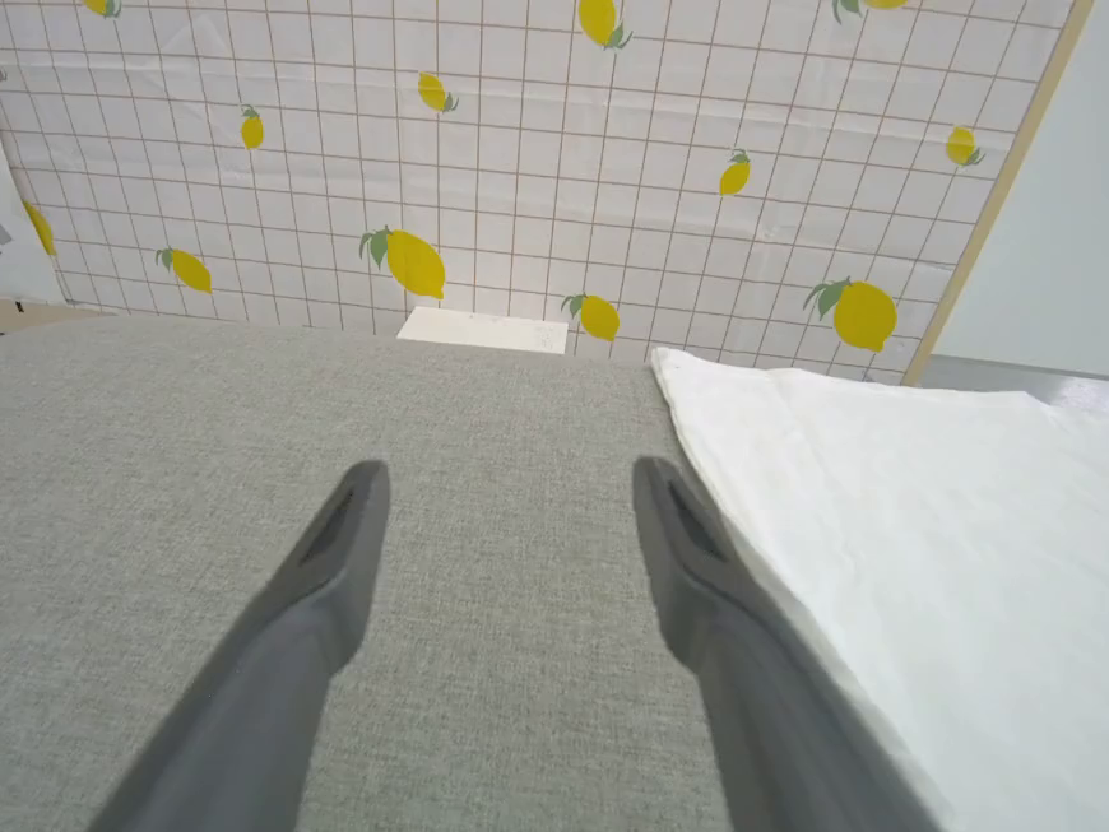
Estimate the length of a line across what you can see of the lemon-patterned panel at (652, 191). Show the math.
Actual size: about 129.5 cm
Opposite edges: (19, 191), (1008, 191)
Size in pixels = 1008 - 19 = 989 px
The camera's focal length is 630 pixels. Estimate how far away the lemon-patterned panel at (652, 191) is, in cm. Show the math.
Distance from the camera = focal length * actual size / size in pixels = 630 * 129.5 / 989 = 82.5 cm
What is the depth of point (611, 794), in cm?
15.9
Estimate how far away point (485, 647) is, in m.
0.194
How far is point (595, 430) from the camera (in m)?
0.297
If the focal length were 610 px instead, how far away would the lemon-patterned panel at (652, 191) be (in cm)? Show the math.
Distance from the camera = focal length * actual size / size in pixels = 610 * 129.5 / 989 = 79.9 cm
